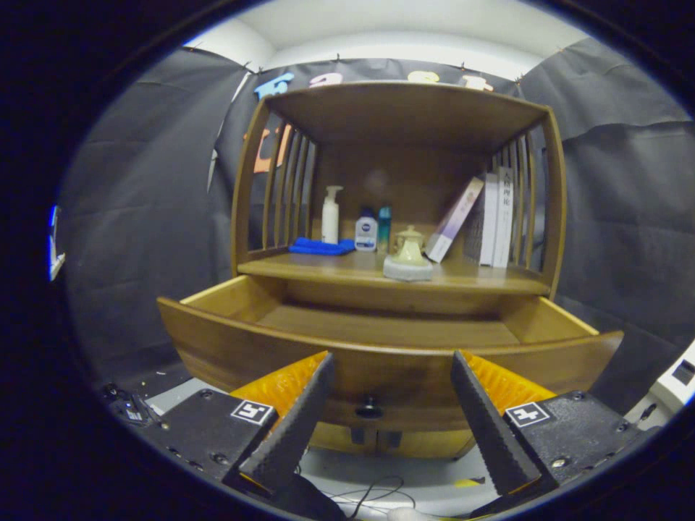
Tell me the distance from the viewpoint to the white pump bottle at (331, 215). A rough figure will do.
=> 0.61 m.
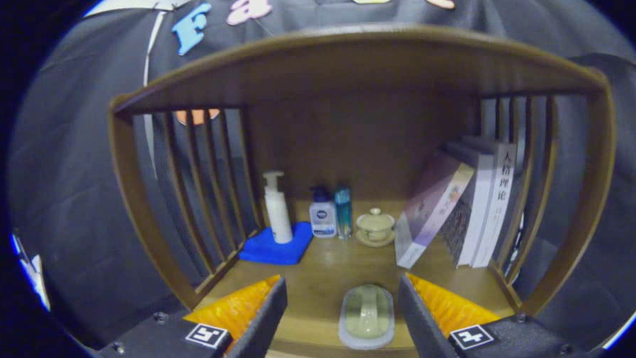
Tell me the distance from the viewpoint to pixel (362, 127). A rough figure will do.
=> 0.45 m.
